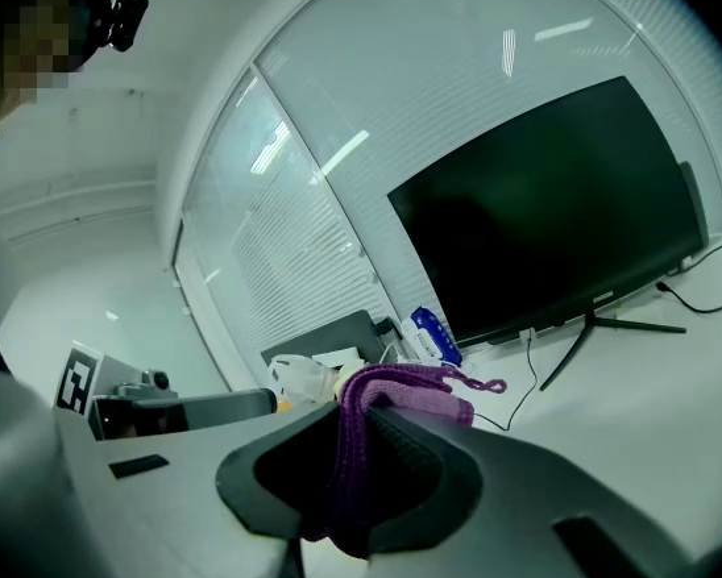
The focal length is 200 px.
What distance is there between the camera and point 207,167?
97.4 centimetres

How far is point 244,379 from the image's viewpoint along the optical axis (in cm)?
143.8

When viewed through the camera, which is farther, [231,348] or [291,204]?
[231,348]

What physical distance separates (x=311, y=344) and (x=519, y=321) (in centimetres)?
73.3

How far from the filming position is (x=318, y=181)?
2.067 feet

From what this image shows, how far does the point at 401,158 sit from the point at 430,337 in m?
0.510

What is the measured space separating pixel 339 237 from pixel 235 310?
3.099ft

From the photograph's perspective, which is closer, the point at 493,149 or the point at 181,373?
the point at 493,149

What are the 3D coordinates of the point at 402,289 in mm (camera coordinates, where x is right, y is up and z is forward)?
(126, 0, 596)

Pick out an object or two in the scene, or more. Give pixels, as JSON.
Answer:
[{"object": "monitor", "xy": [554, 211]}, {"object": "purple cloth", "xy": [399, 386]}]

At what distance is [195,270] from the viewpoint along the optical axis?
137.2 cm

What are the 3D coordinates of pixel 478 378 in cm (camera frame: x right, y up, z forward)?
(28.5, -21.3, 41.4)

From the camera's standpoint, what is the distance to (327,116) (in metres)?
0.564

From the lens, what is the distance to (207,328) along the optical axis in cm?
158.5

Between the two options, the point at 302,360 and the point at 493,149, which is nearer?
the point at 493,149

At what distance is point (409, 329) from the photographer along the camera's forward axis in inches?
22.59

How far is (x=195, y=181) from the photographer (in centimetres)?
108.5

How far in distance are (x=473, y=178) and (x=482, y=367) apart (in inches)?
17.08
